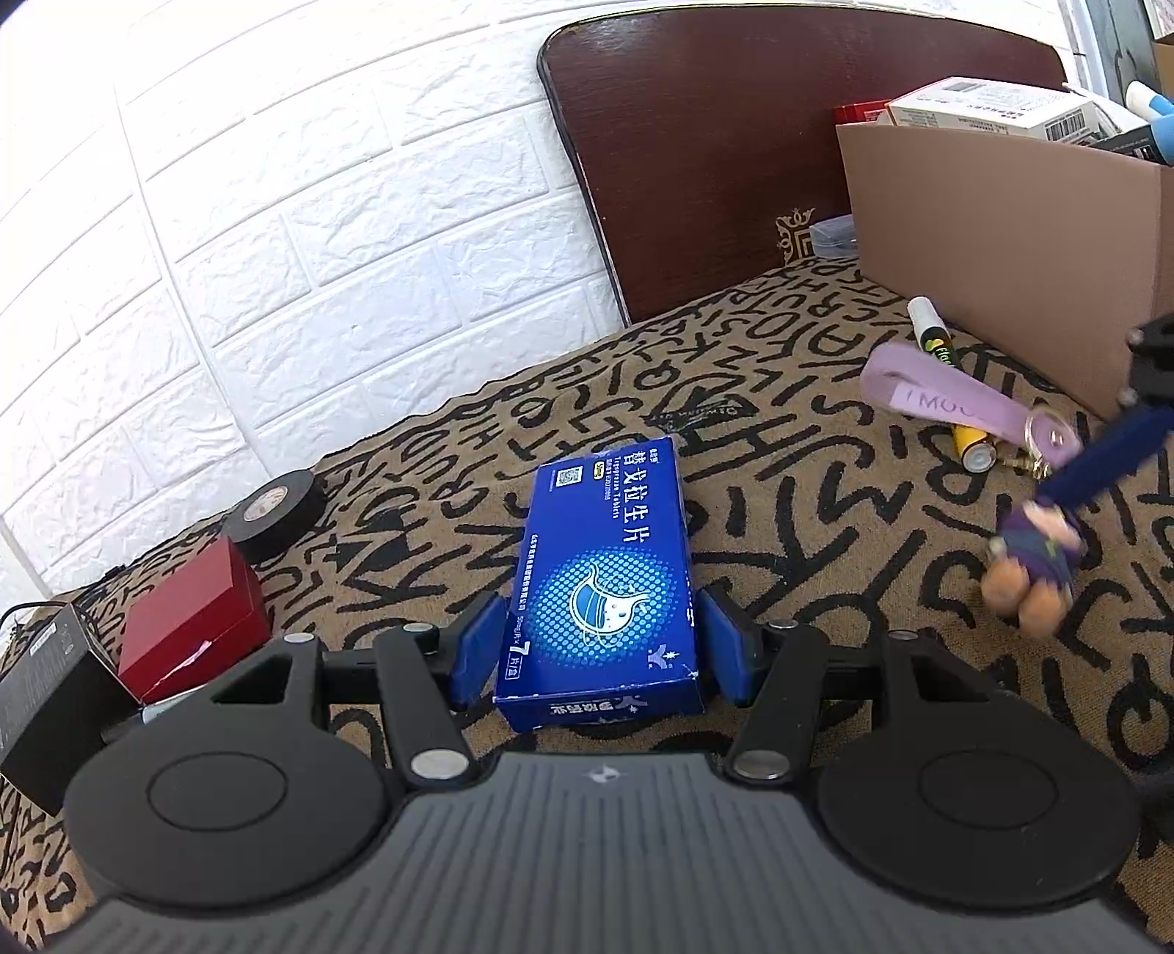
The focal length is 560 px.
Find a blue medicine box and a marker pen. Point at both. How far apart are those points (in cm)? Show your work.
Blue medicine box: pixel (608, 557), depth ≈ 15.3 cm
Marker pen: pixel (939, 344), depth ≈ 23.0 cm
Gap in the image plane ≈ 18.6 cm
Depth gap = 23.0 − 15.3 = 7.7 cm
Distance = √(gap in the image plane² + depth gap²) = √(18.6² + 7.7²) = 20.1 cm
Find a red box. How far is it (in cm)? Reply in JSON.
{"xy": [191, 630], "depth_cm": 17.6}
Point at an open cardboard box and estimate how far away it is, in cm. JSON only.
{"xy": [989, 243], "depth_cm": 22.6}
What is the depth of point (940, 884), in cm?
3.6
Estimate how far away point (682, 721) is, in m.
0.124
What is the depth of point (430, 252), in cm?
34.9
